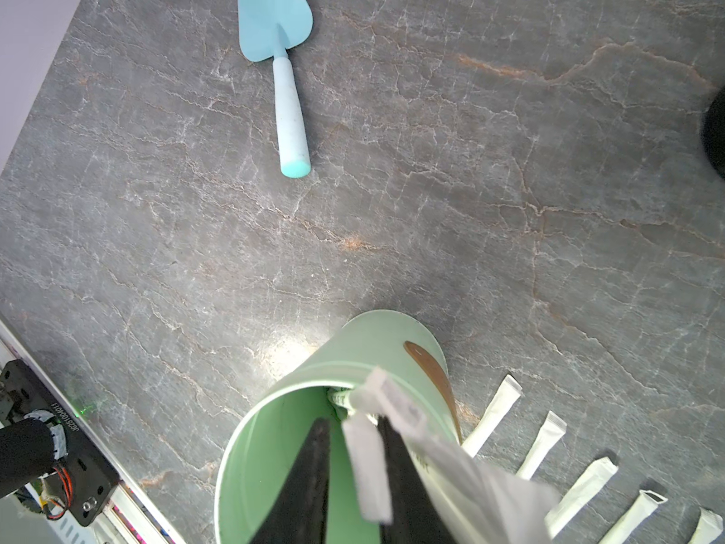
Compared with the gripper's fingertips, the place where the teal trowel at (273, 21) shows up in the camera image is higher.
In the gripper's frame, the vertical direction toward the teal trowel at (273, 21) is up.
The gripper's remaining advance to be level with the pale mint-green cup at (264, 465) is 1.3 inches.
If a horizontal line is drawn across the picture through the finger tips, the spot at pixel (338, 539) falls below it.
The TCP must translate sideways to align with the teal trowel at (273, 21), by 2.9 inches left.
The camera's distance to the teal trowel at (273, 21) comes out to 10.9 inches.
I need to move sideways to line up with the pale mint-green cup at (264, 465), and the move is 1.8 inches left.
